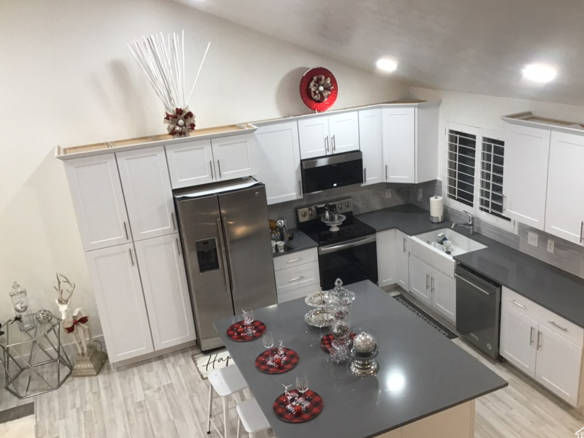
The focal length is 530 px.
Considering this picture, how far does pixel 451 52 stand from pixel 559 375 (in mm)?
2529

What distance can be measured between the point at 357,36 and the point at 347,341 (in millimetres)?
2186

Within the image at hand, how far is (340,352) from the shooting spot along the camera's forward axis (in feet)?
11.1

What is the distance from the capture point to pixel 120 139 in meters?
5.00

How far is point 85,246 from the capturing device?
464cm

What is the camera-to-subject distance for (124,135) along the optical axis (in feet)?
16.4

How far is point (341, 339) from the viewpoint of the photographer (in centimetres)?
342

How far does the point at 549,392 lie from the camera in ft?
13.9

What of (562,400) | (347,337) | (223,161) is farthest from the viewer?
(223,161)

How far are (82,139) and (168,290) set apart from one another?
159cm

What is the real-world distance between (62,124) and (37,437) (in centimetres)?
266

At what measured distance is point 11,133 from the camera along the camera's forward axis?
4.66 metres

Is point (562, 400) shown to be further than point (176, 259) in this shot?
No

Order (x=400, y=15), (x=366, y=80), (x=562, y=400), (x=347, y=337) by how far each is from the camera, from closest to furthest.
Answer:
(x=400, y=15)
(x=347, y=337)
(x=562, y=400)
(x=366, y=80)

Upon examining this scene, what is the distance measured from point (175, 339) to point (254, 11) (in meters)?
3.11

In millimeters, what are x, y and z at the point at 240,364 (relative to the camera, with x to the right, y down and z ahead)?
(-337, 960, 3506)

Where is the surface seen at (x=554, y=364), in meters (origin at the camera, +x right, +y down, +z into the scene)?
(1.99, 1.10, 4.01)

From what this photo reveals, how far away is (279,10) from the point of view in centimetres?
385

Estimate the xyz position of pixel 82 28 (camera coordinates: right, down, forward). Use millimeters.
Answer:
(-1822, -1651, 4637)

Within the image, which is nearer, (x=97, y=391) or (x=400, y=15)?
(x=400, y=15)

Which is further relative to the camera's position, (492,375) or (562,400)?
(562,400)

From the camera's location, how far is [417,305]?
5707mm

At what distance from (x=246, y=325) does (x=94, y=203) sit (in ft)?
5.80
